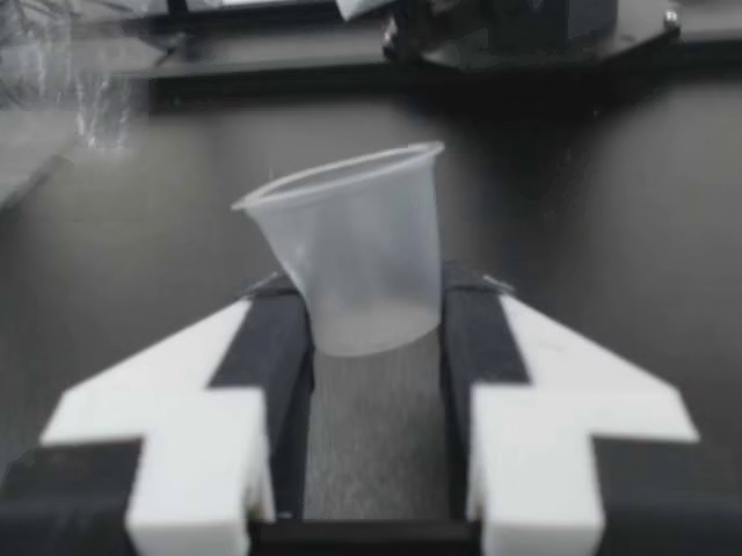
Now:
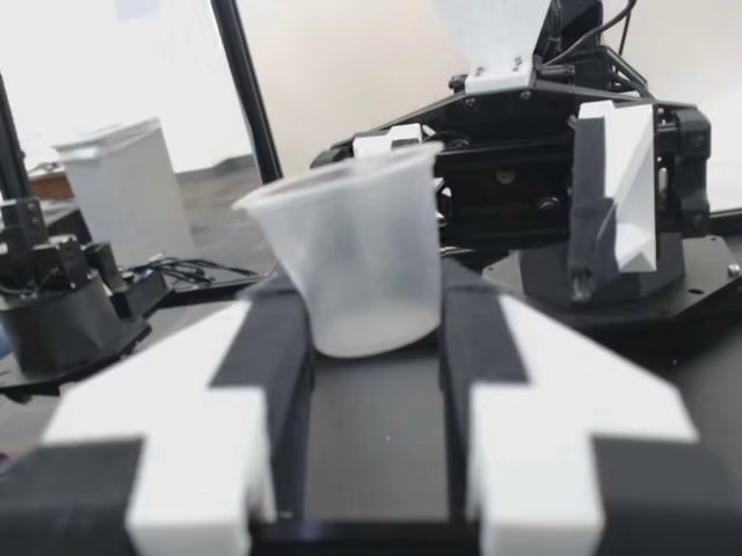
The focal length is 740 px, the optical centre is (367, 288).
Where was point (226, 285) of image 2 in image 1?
[97, 21]
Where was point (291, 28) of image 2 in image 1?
out of view
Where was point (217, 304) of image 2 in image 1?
[86, 43]
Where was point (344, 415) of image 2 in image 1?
[223, 155]
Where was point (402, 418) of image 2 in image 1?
[289, 160]
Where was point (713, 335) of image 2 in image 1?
[637, 90]
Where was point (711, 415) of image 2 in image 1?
[627, 165]
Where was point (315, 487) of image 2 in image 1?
[182, 225]
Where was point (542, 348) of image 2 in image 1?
on the gripper
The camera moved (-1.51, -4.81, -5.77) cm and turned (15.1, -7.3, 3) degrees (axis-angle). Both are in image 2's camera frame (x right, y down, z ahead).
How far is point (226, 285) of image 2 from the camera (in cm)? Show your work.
Match in image 1: (97, 21)
Lens distortion: small
Corrected for the turn = (97, 21) rotated by (-15.1, 7.3, -3) degrees = (204, 243)
Parallax in y = 243 - 285 = -42 px
Pixels from centre = 243 - 288 = -45 px
Depth = (focal length * move down - pixels from centre * move ahead) / parallax = (740 * (-4.81) - (-45) * (-5.77)) / (-42) = (-3559.4 - 259.65) / (-42) = -3819.05 / (-42) = 90.9 cm
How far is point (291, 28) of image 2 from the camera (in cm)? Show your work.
Match in image 1: out of view, so can't triangulate
Depth by eye ≈ 77.8 cm
